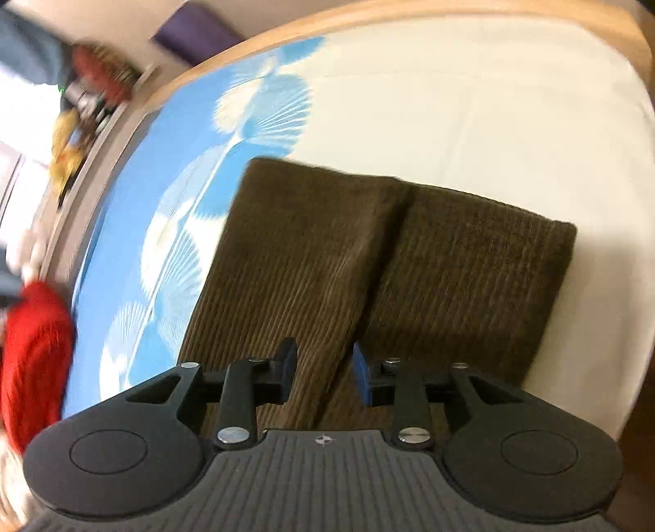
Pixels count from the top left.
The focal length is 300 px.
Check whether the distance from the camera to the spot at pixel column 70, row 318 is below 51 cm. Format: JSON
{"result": false}

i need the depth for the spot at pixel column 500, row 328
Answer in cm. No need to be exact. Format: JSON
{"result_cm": 13}

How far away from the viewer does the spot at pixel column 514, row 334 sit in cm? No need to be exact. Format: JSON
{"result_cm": 12}

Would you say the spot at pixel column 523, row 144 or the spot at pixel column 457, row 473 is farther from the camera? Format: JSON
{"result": "spot at pixel column 523, row 144"}

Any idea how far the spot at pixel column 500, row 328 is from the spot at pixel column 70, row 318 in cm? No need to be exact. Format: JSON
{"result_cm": 109}

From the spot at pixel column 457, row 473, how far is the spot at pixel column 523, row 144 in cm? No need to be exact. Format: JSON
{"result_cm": 23}

